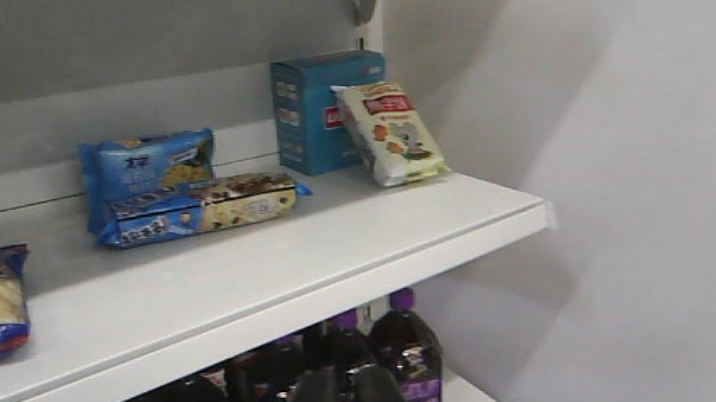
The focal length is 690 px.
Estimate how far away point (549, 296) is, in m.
1.060
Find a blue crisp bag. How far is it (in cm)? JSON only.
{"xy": [128, 167], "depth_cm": 78.5}
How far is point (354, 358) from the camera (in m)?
0.784
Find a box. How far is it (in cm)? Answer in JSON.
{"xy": [315, 141], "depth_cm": 91.6}
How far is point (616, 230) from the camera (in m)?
0.933
